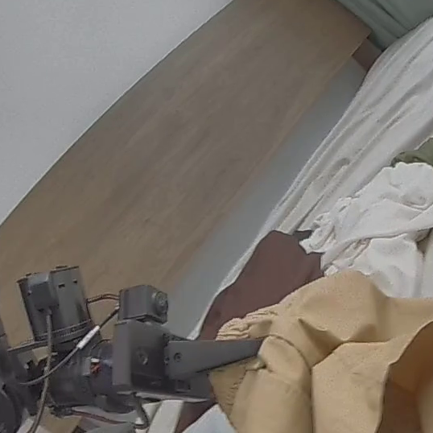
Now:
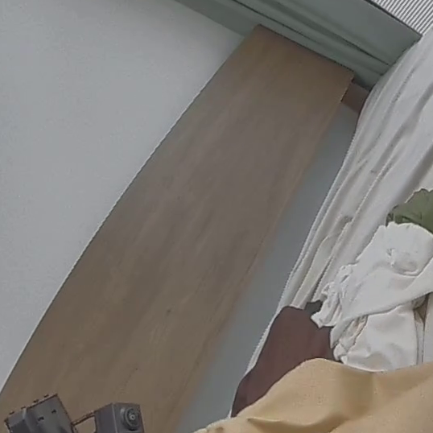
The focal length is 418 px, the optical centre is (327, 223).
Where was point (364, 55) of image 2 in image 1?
[385, 15]
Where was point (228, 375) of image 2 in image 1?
[199, 290]
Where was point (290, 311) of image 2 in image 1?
[277, 235]
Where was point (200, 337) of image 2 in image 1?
[174, 253]
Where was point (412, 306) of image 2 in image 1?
[415, 236]
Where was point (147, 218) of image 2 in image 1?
[142, 125]
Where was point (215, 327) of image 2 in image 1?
[190, 245]
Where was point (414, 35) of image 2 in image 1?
out of view
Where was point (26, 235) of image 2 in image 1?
[15, 119]
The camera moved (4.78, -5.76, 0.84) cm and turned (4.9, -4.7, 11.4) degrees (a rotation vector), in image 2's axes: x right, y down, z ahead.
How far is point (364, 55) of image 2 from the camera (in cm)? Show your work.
Same point in image 1: (385, 15)
Lens distortion: too large to triangulate
Estimated depth ≈ 133.8 cm
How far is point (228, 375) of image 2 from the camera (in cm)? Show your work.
Same point in image 1: (199, 290)
Lens distortion: too large to triangulate
Estimated depth ≈ 96.4 cm
